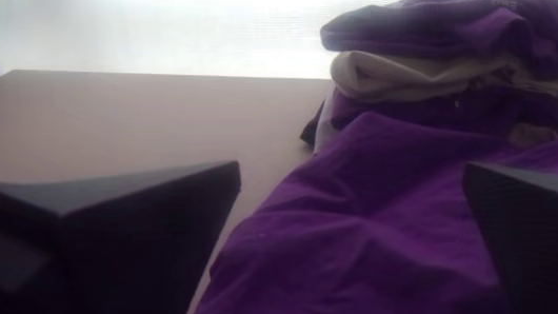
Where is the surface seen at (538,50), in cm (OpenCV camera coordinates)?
(21.4, -8.2, 23.5)

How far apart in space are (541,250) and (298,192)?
0.15 metres

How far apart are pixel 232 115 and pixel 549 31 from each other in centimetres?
38.0

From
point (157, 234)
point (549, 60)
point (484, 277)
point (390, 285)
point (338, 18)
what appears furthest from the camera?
point (338, 18)

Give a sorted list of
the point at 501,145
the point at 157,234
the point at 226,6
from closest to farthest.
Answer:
1. the point at 157,234
2. the point at 501,145
3. the point at 226,6

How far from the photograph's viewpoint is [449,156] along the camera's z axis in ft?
0.67

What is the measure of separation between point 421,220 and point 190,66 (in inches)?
27.10

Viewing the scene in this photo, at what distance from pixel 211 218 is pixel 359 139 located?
14.4 cm

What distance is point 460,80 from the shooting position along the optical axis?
0.27 meters

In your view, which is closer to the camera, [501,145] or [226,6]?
[501,145]

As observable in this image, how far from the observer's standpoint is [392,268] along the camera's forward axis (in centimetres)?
13.3

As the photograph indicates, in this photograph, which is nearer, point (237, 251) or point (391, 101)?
point (237, 251)

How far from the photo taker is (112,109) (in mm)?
513

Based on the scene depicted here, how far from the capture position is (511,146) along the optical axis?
0.20 meters

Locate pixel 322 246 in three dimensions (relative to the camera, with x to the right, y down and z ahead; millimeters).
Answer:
(18, 40, 157)

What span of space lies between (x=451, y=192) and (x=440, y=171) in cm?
3.2

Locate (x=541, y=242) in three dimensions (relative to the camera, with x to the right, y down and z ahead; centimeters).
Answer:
(5.3, 2.1, 6.0)

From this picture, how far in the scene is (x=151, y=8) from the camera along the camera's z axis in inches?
28.19

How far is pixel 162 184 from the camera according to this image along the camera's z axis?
7.7 centimetres

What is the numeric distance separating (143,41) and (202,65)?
165mm

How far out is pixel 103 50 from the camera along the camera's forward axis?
809mm

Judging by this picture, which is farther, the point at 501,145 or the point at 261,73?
the point at 261,73

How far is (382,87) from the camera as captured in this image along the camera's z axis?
11.53 inches
